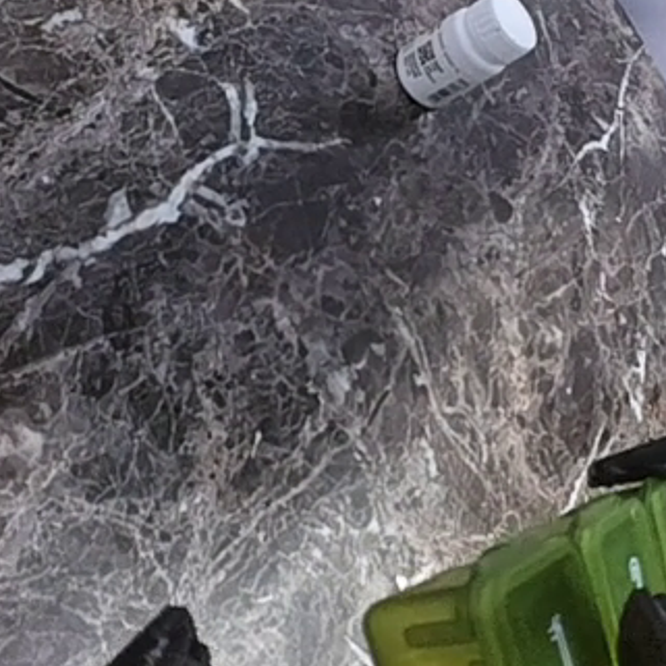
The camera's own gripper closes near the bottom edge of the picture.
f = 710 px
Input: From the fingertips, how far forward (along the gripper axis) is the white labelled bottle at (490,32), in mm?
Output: Roughly 230 mm
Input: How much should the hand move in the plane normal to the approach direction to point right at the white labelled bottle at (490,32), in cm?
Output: 3.2 cm right, 5.9 cm up
